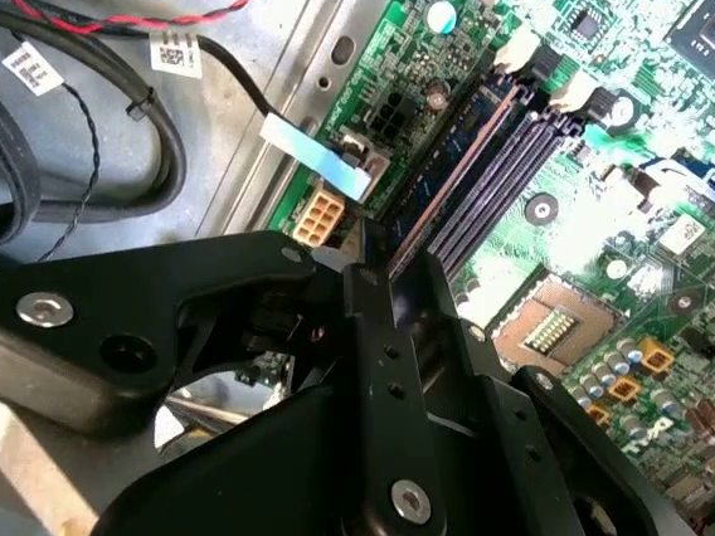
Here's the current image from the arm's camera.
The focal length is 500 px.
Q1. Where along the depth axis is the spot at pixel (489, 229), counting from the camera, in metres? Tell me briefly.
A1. I'd estimate 0.172 meters.

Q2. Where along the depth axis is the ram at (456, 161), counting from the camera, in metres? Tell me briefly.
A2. I'd estimate 0.134 meters.

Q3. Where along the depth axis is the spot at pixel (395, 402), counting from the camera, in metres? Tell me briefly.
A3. I'd estimate 0.078 meters.

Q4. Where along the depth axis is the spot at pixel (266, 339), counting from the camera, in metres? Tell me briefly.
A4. I'd estimate 0.105 meters.

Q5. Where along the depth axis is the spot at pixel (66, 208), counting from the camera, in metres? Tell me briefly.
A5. I'd estimate 0.175 meters.

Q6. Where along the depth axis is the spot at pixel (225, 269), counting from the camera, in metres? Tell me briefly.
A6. I'd estimate 0.094 meters.

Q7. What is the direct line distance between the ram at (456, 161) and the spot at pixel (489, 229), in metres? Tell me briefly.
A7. About 0.045 meters, straight-line.

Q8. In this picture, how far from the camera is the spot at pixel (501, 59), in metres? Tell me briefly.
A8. That's 0.137 meters.

